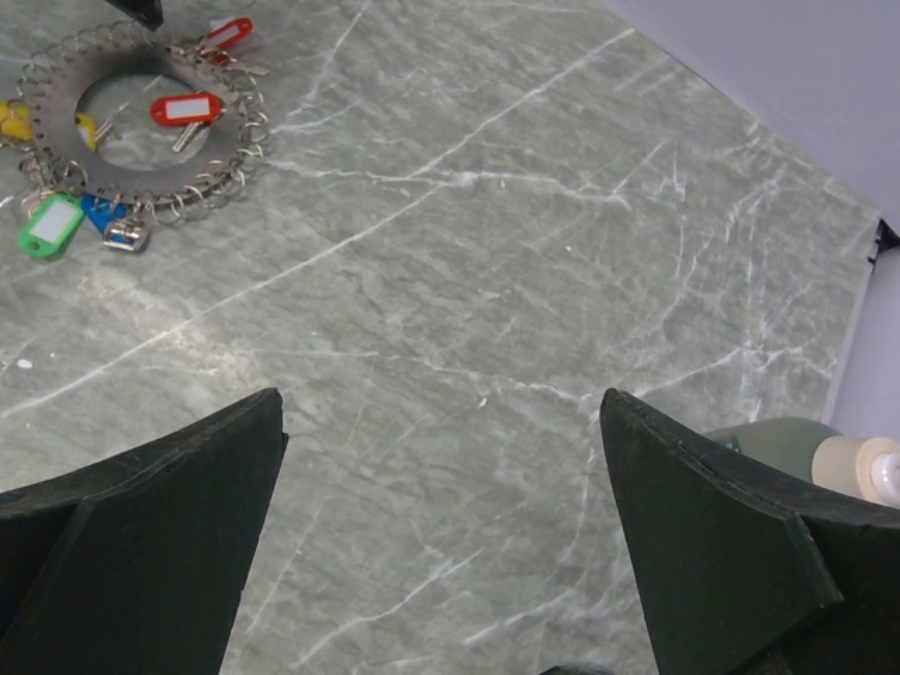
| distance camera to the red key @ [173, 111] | 40.1cm |
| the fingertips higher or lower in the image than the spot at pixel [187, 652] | higher |
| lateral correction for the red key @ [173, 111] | left by 20.7cm |
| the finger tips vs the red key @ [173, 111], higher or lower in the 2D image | lower |
